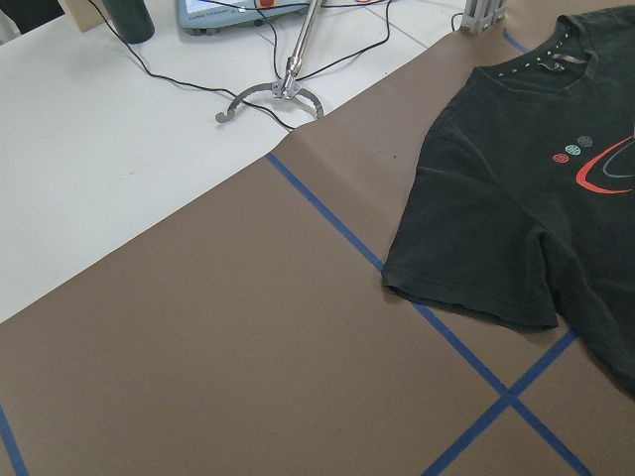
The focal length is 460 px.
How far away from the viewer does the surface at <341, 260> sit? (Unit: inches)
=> 20.5 in
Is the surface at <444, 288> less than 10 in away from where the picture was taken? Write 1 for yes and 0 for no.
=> 0
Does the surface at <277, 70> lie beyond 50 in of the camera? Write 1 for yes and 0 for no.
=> 0
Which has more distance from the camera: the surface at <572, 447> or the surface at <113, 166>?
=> the surface at <113, 166>
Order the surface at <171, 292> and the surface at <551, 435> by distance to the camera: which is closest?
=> the surface at <551, 435>
